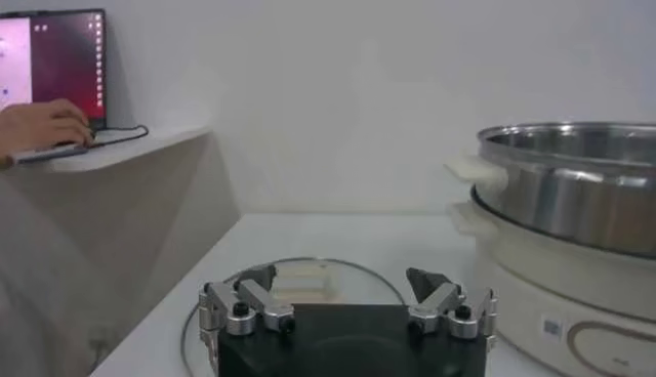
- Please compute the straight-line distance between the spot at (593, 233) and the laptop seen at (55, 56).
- About 98.6 cm.
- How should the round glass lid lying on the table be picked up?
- Gently, by its central handle.
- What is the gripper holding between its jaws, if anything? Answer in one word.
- Nothing
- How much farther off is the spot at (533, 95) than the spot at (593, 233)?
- About 36.6 cm.
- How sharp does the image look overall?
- The image looks rather soft and slightly blurry, with little fine detail.
